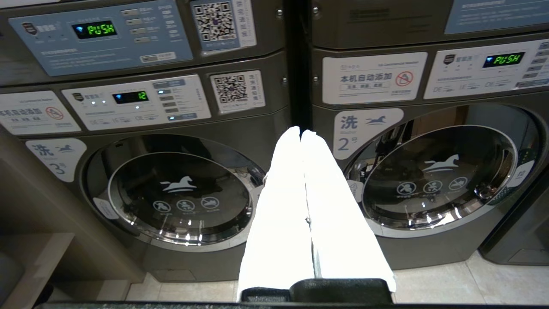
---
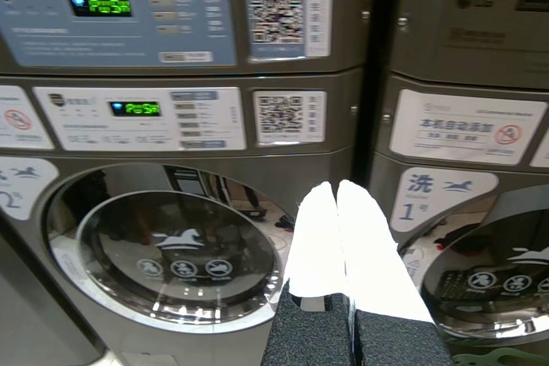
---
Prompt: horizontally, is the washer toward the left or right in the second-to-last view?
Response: Right

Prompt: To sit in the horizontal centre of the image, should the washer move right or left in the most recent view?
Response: Right

